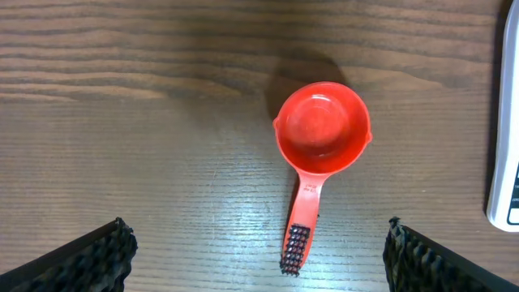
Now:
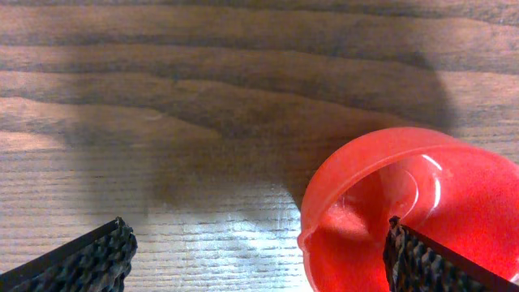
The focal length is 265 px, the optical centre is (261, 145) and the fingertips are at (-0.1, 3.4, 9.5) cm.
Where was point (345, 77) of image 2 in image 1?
[298, 68]
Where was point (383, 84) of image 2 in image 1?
[315, 71]
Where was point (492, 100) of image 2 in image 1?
[366, 80]
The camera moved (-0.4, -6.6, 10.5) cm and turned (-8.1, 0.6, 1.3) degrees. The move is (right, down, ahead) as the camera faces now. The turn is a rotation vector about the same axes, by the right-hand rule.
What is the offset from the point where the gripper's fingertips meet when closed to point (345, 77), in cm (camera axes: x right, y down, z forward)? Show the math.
Match in image 1: (298, 68)
Lens distortion: small
Without the rotation = (298, 68) rotated by (8.1, -0.6, -1.3) degrees = (295, 25)
Parallax in y = 25 − 77 = -52 px
Pixels from centre = 25 − 145 = -120 px
Depth = (focal length × move down − pixels from centre × move ahead) ÷ parallax = (265 × (-6.6) − (-120) × 10.5) ÷ (-52) = (-1749 − (-1260)) ÷ (-52) = -489 ÷ (-52) = 9.4 cm
Right of the camera = (x − centre x) × depth ÷ focal length = (345 − 261) × 9.4 ÷ 265 = 3.0 cm
Down from the camera = (y − centre y) × depth ÷ focal length = (77 − 145) × 9.4 ÷ 265 = -2.4 cm
From the fingertips = (right, down, depth) − fingertips = (3.0, -2.4, 9.4) − (-0.1, 3.4, 9.5) = (3.1, -5.8, -0.1) cm
Would closing now pinch that exact spot? no
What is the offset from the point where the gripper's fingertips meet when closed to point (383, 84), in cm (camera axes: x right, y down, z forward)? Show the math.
Match in image 1: (315, 71)
Lens distortion: small
Without the rotation = (315, 71) rotated by (8.1, -0.6, -1.3) degrees = (313, 28)
Parallax in x = 313 − 383 = -70 px
Pixels from centre = 313 − 261 = 52 px
Depth = (focal length × move right − pixels from centre × move ahead) ÷ parallax = (265 × (-0.4) − 52 × 10.5) ÷ (-70) = (-106 − 546) ÷ (-70) = -652 ÷ (-70) = 9.3 cm
Right of the camera = (x − centre x) × depth ÷ focal length = (383 − 261) × 9.3 ÷ 265 = 4.3 cm
Down from the camera = (y − centre y) × depth ÷ focal length = (84 − 145) × 9.3 ÷ 265 = -2.1 cm
From the fingertips = (right, down, depth) − fingertips = (4.3, -2.1, 9.3) − (-0.1, 3.4, 9.5) = (4.4, -5.5, -0.2) cm
Would closing now pinch that exact spot? no
